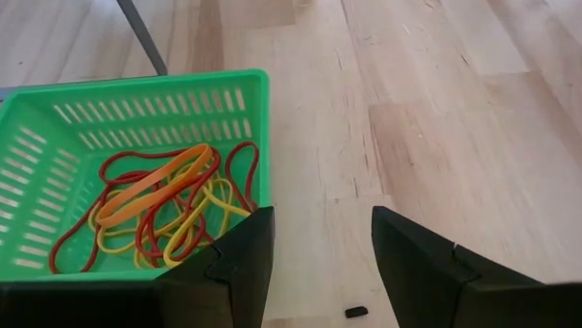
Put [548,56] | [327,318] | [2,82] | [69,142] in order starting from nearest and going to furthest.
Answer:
1. [327,318]
2. [69,142]
3. [548,56]
4. [2,82]

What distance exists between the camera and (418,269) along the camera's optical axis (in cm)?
7.3

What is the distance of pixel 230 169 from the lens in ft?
0.695

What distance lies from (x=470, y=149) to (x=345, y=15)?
0.547 ft

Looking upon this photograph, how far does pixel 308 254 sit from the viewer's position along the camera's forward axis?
18.1 centimetres

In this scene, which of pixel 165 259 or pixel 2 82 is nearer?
pixel 165 259

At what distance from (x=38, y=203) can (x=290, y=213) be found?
0.494 feet

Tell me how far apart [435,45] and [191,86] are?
0.670ft

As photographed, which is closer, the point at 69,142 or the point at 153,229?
the point at 153,229

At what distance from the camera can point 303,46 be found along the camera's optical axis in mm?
271

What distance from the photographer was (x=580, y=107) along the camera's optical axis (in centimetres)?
22.0

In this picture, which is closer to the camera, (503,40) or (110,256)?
(110,256)

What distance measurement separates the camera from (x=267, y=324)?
0.537 ft

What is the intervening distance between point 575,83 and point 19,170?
1.246 ft

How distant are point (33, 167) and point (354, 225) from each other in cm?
19.5

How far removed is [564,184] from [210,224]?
22.3 centimetres

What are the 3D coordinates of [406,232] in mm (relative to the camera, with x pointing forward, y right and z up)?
(81, 31, -18)

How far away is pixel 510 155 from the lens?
0.669 ft

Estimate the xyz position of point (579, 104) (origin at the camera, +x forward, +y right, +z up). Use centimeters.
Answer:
(22.1, 21.0, 4.3)

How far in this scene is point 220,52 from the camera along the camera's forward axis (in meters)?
0.275

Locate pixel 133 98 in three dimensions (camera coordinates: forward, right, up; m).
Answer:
(0.190, -0.096, 0.040)

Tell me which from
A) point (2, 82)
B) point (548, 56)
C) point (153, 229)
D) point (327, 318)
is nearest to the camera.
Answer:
point (327, 318)

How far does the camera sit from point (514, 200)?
18.8 centimetres
